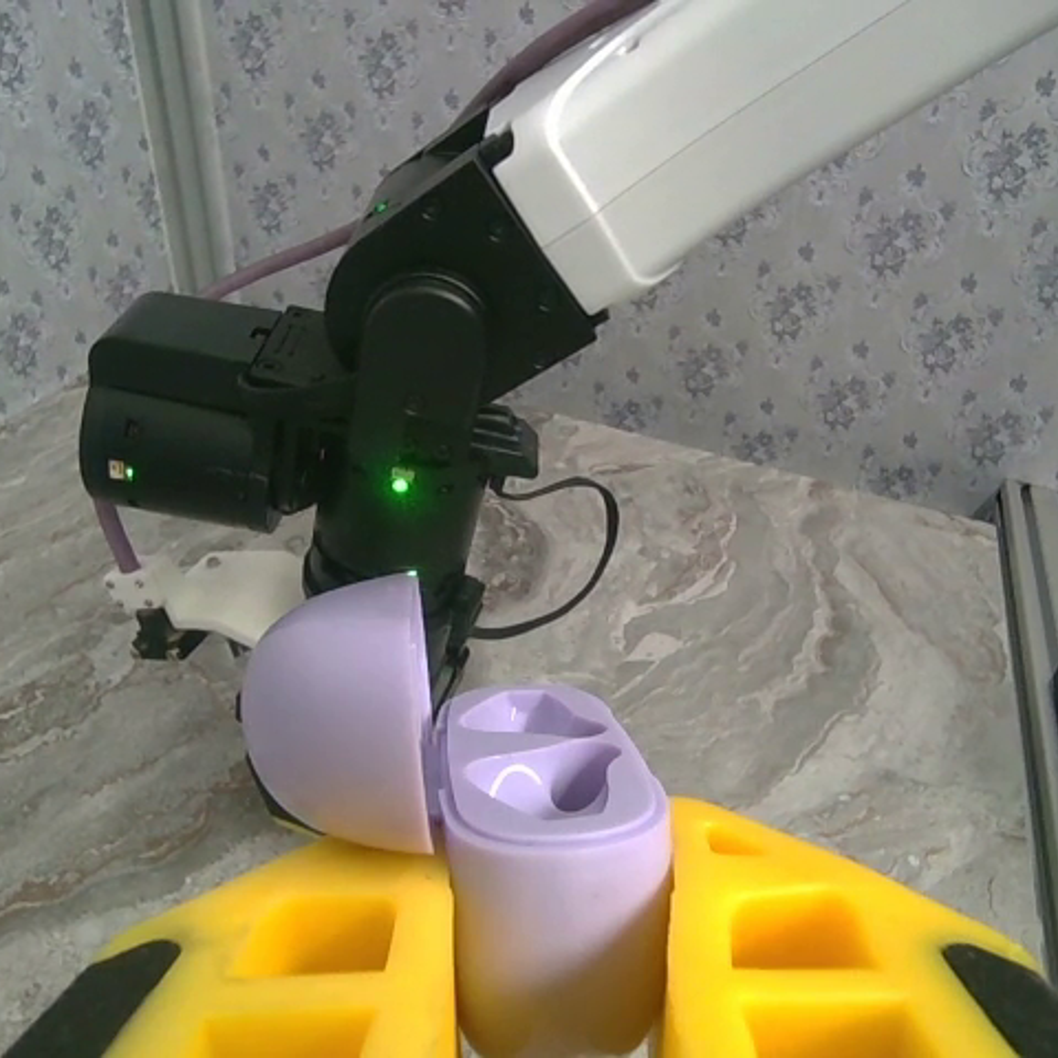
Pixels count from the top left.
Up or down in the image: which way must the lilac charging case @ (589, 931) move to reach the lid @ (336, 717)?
up

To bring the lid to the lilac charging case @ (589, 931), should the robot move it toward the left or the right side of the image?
right

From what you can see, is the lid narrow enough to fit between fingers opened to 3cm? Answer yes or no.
yes

